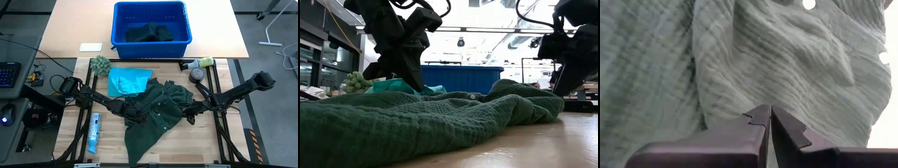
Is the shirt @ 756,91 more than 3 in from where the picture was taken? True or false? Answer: True.
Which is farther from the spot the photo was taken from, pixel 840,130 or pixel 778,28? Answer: Pixel 840,130.
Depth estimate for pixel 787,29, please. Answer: 5.7 in.
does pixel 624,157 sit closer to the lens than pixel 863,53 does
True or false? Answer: True.
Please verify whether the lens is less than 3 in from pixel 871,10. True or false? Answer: False.
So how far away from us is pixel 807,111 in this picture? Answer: 6.2 in.
